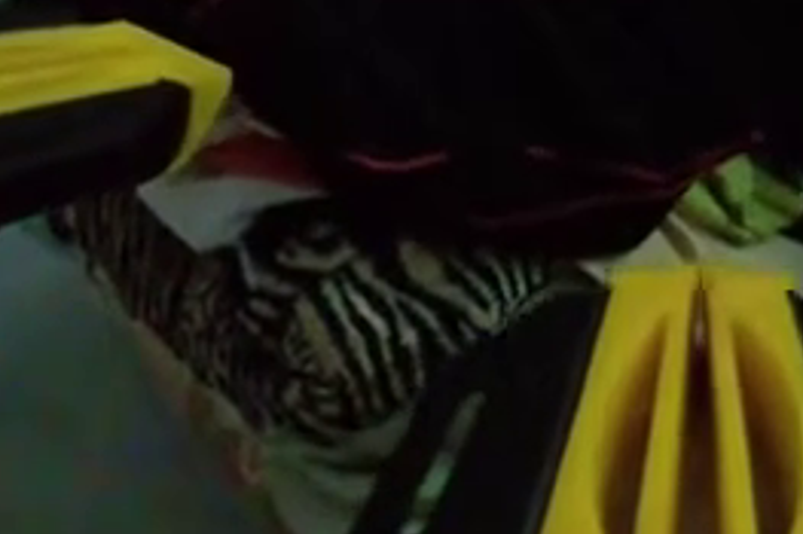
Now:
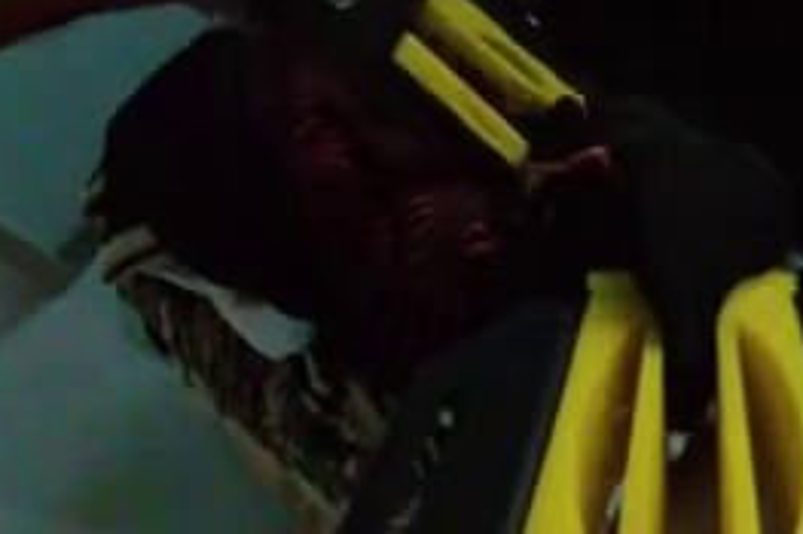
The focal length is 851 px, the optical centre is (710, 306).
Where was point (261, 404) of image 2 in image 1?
[181, 307]
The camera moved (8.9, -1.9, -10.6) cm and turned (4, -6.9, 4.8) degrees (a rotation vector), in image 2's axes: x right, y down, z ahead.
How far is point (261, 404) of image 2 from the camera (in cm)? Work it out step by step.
Same point in image 1: (181, 307)
Lens distortion: too large to triangulate
Estimated depth ≈ 81.5 cm
